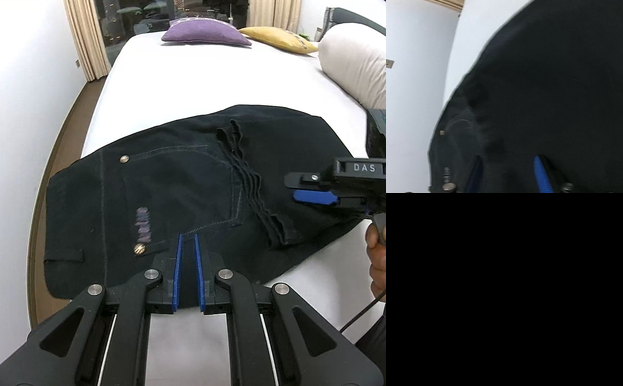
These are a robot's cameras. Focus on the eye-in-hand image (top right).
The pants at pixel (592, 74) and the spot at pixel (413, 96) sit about 1.255m from each other.
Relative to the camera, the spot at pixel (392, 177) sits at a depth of 0.687m.
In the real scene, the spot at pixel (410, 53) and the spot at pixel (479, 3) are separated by 1.080m, point to point.
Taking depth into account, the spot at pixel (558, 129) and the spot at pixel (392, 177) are 1.124m apart.
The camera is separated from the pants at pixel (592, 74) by 0.102m.
